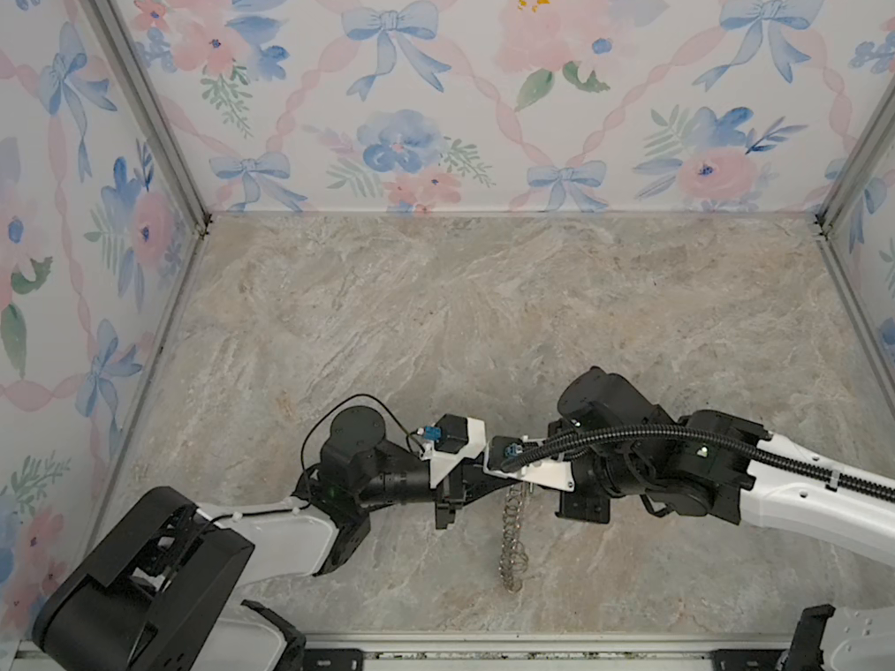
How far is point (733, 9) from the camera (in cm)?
96.4
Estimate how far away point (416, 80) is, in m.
1.052
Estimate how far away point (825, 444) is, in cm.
95.2
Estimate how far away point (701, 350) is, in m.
1.055
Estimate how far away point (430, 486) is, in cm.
71.1
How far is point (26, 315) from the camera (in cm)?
78.0
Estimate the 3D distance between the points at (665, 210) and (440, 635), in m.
0.837
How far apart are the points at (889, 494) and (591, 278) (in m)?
0.695
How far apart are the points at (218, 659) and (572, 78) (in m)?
0.897
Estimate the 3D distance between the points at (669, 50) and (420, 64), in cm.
38.4
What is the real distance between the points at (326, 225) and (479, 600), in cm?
70.3
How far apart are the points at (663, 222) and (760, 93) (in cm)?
27.8
